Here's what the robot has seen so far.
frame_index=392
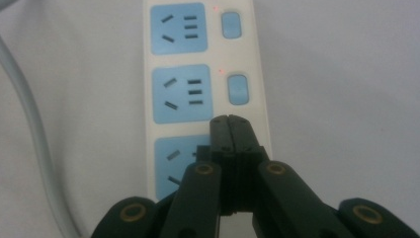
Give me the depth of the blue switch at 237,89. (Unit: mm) 128mm, roughly.
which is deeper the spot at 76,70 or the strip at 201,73 The spot at 76,70 is further.
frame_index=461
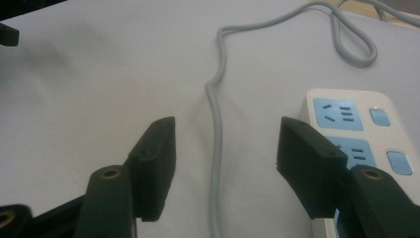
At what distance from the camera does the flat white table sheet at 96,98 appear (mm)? The flat white table sheet at 96,98 sits about 259mm away.
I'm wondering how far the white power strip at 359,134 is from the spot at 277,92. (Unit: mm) Straight line: 95mm.
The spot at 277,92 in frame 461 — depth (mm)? About 244mm.
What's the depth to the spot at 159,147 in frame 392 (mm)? The depth is 121mm.
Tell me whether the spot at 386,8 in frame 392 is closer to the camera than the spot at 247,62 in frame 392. no
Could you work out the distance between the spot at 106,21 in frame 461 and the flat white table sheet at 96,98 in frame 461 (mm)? 205mm or so.
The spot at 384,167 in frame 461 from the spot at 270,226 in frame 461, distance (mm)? 88mm
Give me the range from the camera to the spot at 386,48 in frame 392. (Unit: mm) The camera is 163mm from the spot at 386,48 in frame 392.
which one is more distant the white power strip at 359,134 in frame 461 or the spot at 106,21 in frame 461 That's the spot at 106,21 in frame 461.
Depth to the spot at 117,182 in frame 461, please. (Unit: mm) 65mm, roughly.
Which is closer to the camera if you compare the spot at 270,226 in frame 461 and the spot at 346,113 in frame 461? The spot at 270,226 in frame 461, by the look of it.
